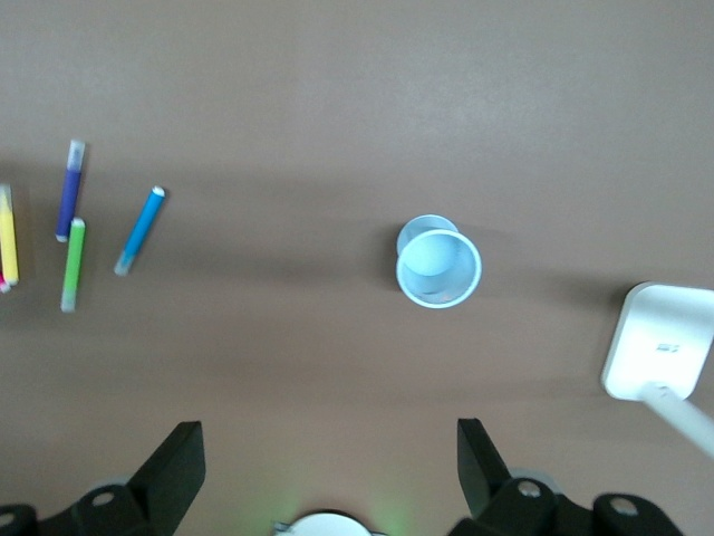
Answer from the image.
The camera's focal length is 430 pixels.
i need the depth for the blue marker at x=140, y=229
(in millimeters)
554 mm
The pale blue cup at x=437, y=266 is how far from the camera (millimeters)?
555 mm
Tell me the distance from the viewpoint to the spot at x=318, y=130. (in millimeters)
523 mm
